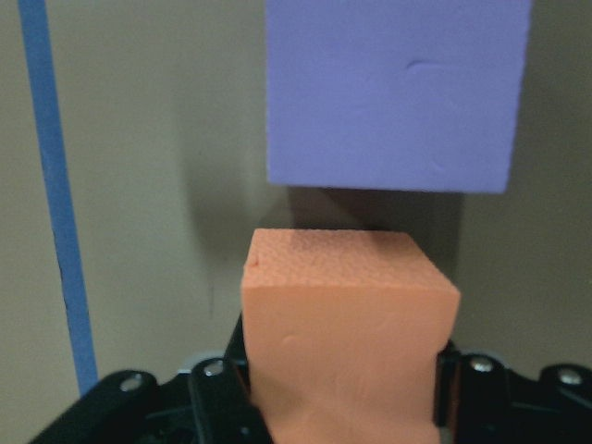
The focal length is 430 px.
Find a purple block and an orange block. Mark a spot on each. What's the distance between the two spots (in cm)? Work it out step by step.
Purple block: at (393, 94), depth ≈ 10.6 cm
Orange block: at (350, 310), depth ≈ 11.2 cm
Difference in the image plane ≈ 5.5 cm
Depth difference = 11.2 − 10.6 = 0.6 cm
Total distance = √(difference in the image plane² + depth difference²) = √(5.5² + 0.6²) = 5.5 cm
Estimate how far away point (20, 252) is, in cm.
18.5
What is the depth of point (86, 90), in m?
0.17
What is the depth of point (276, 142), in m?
0.11
